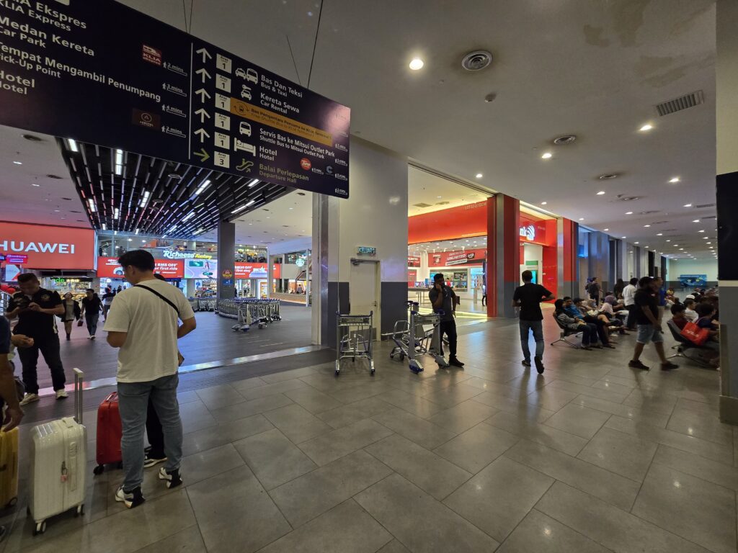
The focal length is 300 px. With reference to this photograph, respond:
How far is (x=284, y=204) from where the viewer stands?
11516 mm

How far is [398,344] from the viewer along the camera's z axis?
18.2 ft

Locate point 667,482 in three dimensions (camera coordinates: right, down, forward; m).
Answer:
(2.13, 1.47, 2.14)

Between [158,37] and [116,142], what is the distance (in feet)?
3.40

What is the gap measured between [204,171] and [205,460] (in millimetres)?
8104

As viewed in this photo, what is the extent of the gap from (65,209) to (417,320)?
1457 centimetres

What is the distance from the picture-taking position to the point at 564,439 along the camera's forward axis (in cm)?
273

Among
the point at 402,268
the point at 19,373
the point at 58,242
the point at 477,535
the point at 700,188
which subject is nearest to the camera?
the point at 477,535

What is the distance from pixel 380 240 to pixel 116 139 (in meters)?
5.42

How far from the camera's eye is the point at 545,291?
15.8ft

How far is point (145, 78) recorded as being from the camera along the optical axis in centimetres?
255

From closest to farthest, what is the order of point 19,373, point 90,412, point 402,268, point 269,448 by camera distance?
1. point 269,448
2. point 90,412
3. point 19,373
4. point 402,268

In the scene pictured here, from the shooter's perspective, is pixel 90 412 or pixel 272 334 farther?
pixel 272 334

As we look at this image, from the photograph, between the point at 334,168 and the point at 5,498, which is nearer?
the point at 5,498

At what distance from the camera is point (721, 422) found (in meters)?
3.08

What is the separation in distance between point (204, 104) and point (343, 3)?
74.5 inches

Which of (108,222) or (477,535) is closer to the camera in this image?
(477,535)

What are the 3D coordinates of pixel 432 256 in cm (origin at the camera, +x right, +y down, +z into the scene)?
(480, -151, 2286)

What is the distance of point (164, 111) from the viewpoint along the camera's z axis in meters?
2.65

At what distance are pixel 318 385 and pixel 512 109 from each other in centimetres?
564

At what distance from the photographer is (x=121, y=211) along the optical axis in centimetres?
1377

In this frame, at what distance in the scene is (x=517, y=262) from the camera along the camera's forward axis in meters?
11.6

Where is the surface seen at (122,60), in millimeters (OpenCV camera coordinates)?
(-2019, -1776, 2463)
